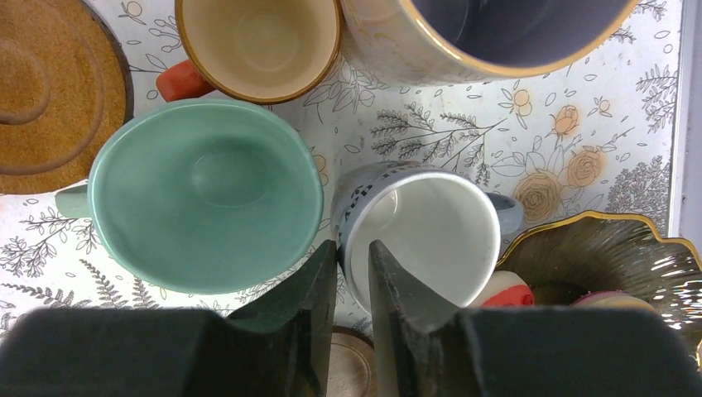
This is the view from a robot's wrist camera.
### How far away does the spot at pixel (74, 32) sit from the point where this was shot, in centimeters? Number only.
16.8

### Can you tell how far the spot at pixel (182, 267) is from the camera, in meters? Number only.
0.164

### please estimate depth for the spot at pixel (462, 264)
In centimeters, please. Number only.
16.5

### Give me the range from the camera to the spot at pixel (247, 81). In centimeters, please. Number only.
15.5

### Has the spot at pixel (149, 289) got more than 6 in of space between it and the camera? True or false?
True

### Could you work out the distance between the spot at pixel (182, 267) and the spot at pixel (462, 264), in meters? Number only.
0.129

